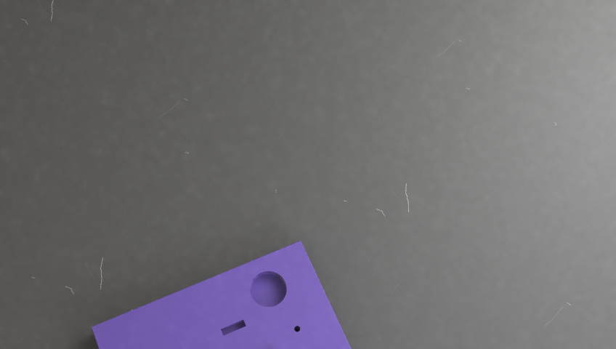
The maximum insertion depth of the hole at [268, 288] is 1.0 cm.
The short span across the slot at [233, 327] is 0.6 cm.
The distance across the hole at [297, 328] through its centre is 0.5 cm.
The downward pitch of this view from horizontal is 66 degrees.
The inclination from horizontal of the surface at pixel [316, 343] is 0 degrees.
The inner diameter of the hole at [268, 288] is 3.4 cm.
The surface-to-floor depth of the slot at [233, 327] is 0.6 cm.
